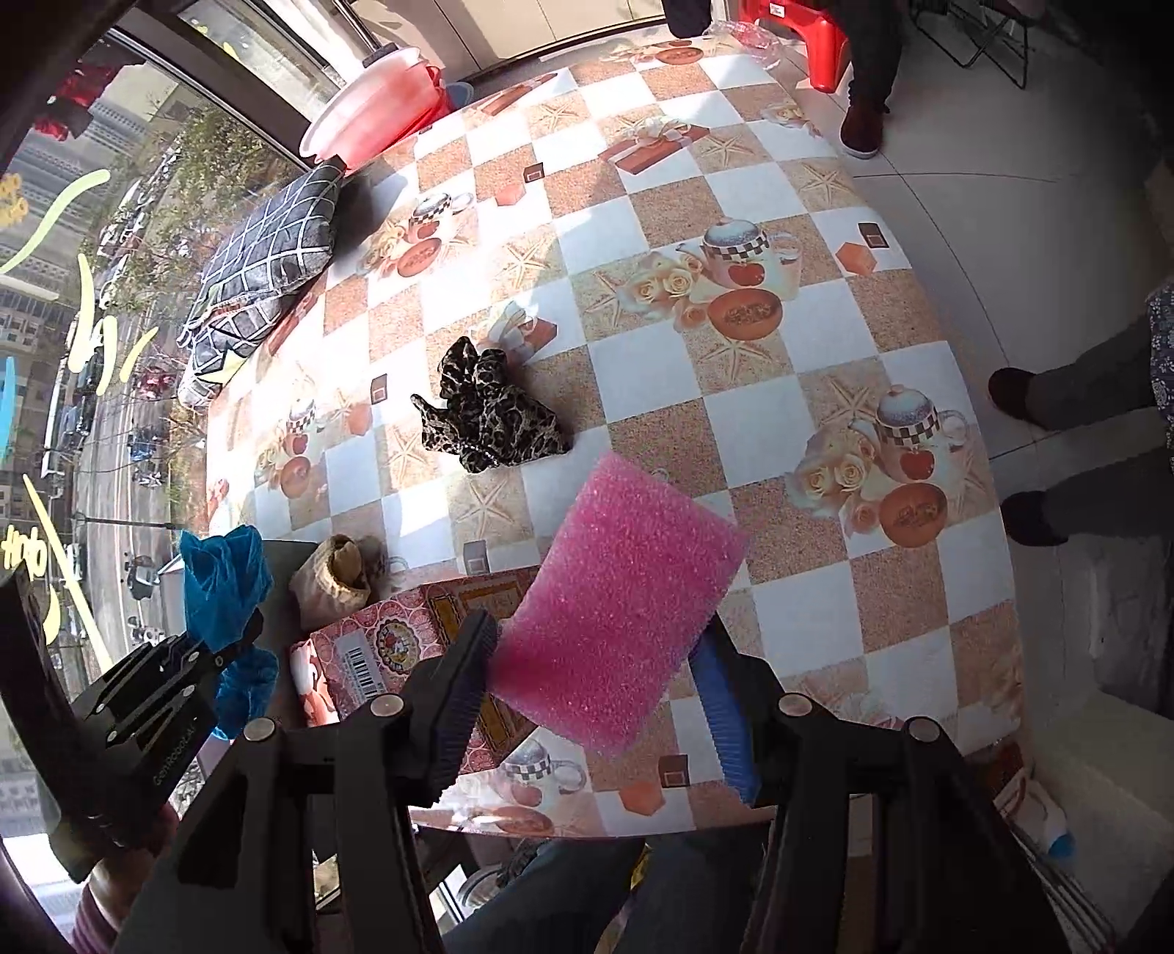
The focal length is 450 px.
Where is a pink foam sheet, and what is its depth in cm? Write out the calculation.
Pixel: (624, 596)
Edge pixels: (540, 567), (688, 654)
Size in pixels = √((688 - 540)² + (654 - 567)²) = 172 px
True size ≈ 4.2 cm
Depth = focal length · true size / size in pixels = 450 · 4.2 / 172 = 11.0 cm
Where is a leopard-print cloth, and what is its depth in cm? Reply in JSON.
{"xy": [489, 420], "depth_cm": 28.1}
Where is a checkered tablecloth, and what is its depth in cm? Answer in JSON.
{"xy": [733, 453], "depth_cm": 27.3}
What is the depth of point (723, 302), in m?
0.282
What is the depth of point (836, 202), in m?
0.259
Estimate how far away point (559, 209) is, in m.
0.321
